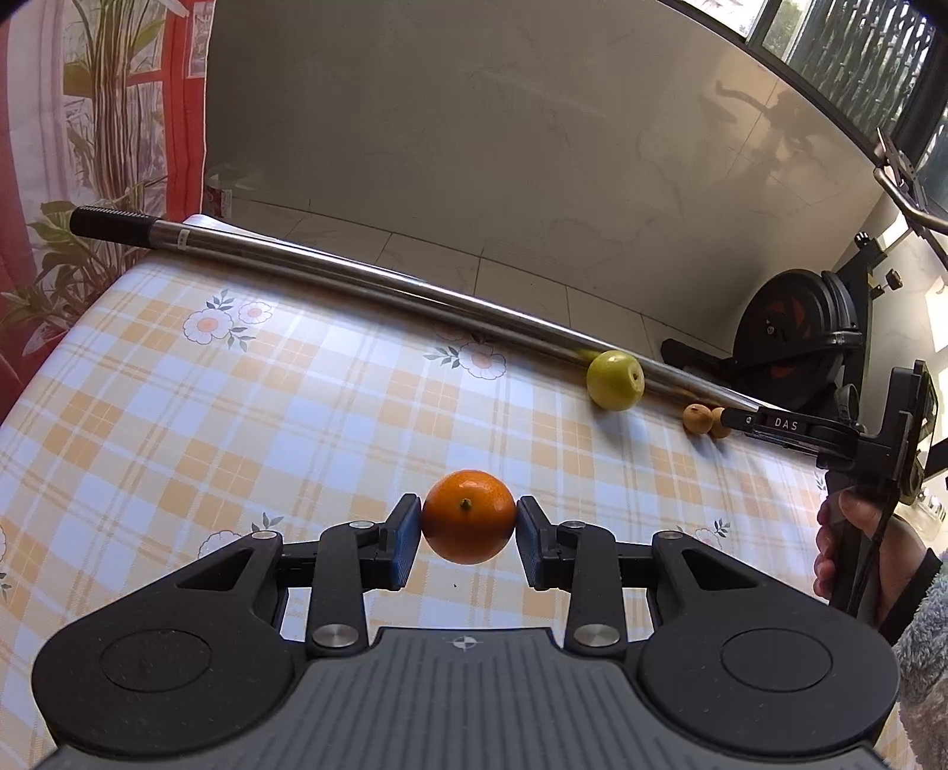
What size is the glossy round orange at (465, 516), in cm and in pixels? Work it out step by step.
Actual span ≈ 2.8 cm
Opposite edges: (424, 513), (515, 521)
Span in pixels = sqrt((515 - 424)^2 + (521 - 513)^2) = 91 px
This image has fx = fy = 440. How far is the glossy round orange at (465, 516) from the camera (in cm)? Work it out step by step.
Distance = focal length * actual span / span in pixels = 440 * 2.8 / 91 = 13.5 cm
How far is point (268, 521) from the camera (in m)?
0.21
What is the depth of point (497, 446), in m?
0.29
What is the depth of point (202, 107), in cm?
55.2
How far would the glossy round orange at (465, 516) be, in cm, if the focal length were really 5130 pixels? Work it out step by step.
Distance = focal length * actual span / span in pixels = 5130 * 2.8 / 91 = 157.8 cm
